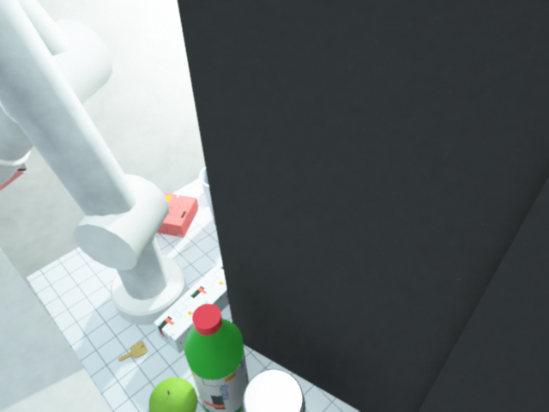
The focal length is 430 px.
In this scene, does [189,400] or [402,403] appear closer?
[402,403]

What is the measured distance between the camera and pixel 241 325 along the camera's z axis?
0.592m

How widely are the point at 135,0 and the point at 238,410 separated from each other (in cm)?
74.0

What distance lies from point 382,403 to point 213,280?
295mm

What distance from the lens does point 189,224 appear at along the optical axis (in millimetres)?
795

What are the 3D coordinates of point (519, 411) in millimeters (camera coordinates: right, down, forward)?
(190, 159, 335)

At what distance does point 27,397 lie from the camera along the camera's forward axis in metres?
1.208

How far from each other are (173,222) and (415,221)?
533 mm

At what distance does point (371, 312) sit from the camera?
0.409 m

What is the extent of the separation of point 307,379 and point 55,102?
458mm

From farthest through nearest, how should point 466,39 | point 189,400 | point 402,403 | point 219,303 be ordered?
point 219,303, point 189,400, point 402,403, point 466,39

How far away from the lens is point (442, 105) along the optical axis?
24.6 cm

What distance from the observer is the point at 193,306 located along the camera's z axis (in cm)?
63.2

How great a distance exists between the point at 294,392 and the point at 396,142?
0.286m

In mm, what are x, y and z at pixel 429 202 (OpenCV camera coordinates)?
(105, -3, 293)

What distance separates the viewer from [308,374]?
1.886 ft

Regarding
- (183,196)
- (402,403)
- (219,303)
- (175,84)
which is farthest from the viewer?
(175,84)

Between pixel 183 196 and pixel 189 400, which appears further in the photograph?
pixel 183 196

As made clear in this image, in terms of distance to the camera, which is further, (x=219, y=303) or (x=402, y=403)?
(x=219, y=303)

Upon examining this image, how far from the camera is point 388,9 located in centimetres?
23.0

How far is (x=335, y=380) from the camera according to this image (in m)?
0.542

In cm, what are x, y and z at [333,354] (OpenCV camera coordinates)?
(6.8, 17.3, 50.3)

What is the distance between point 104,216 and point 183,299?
186 millimetres
